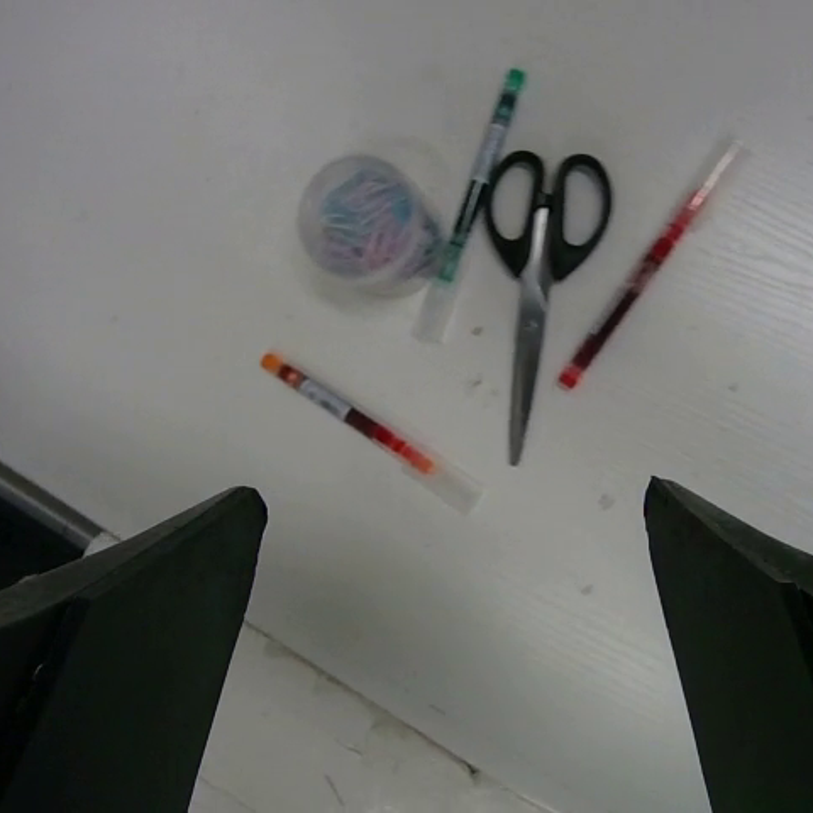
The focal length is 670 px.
Measured against the scissors, the red pen near [678, 227] falls to the right in the image.
Best lateral move for the gripper to line up with the green pen near [432, 322]: left.
